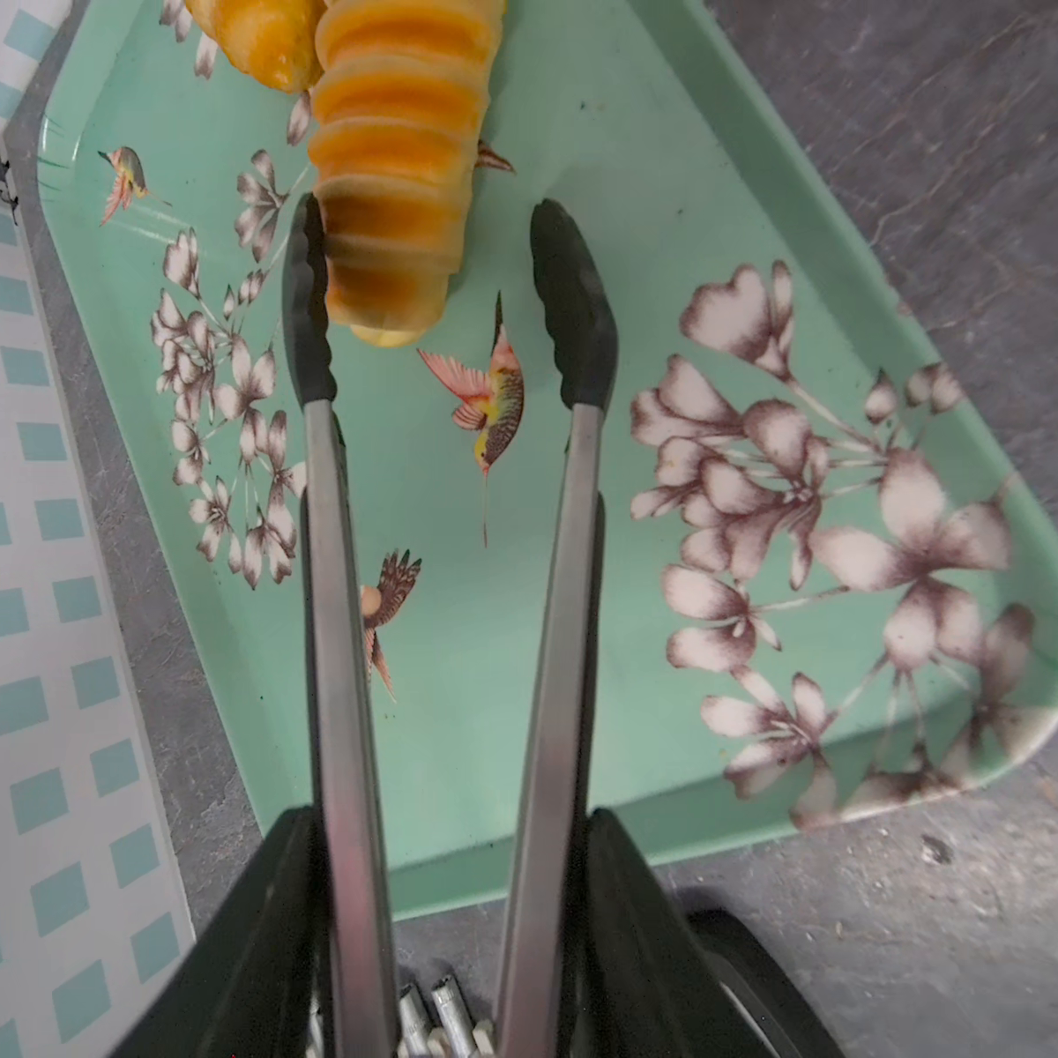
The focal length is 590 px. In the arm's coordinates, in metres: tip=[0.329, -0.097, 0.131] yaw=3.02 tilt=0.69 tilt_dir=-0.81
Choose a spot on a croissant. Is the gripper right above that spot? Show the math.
Croissant: at (400, 97)
Where the gripper would land: (439, 854)
Offset right in the picture: about -0.059 m
Offset up in the picture: about 0.164 m
Picture right, in the arm's axes = (cos(yaw), sin(yaw)) = (cos(3.02), sin(3.02)) = (-0.993, 0.121)
Picture up, in the arm's axes = (-sin(yaw), cos(yaw)) = (-0.121, -0.993)
Move = offset right * picture right + offset up * picture up = -0.059 * (-0.993, 0.121) + 0.164 * (-0.121, -0.993) = (0.039, -0.170) m
Target = tip + move = (0.329, -0.097) + (0.039, -0.170) = (0.368, -0.267) m
Distance to move = sqrt(0.039^2 + (-0.170)^2) = 0.174 m
Lined up (within 0.02 m)? 0.174 >= 0.02, so no
